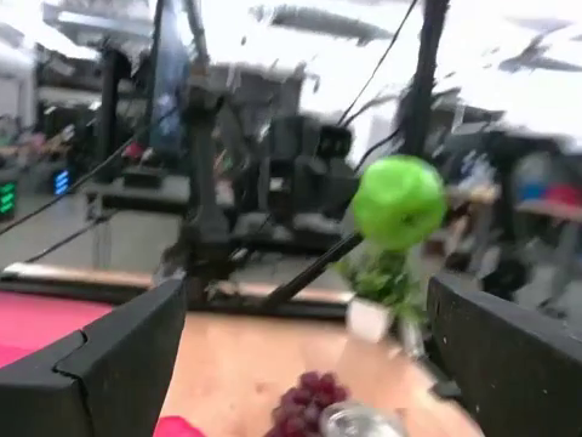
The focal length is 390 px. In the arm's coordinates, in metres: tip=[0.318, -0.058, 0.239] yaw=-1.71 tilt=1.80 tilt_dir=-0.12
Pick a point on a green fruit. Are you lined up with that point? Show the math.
Green fruit: at (400, 200)
Where the gripper would land if lowered vertically: below the image
Offset right in the image ≈ 0.107 m
Offset up in the image ≈ 0.251 m
Image right, in the arm's axes = (cos(yaw), sin(yaw)) = (cos(-1.71), sin(-1.71)) = (-0.139, -0.990)
Image up, in the arm's axes = (-sin(yaw), cos(yaw)) = (0.990, -0.139)
Move = offset right × image right + offset up × image up = 0.107 × (-0.139, -0.990) + 0.251 × (0.990, -0.139) = (0.234, -0.141) m
New position = tip + move = (0.318, -0.058) + (0.234, -0.141) = (0.552, -0.199) m
Length of the move = √(0.234² + (-0.141)²) = 0.273 m
Lined up (within 0.02 m)? 0.273 ≥ 0.02, so no
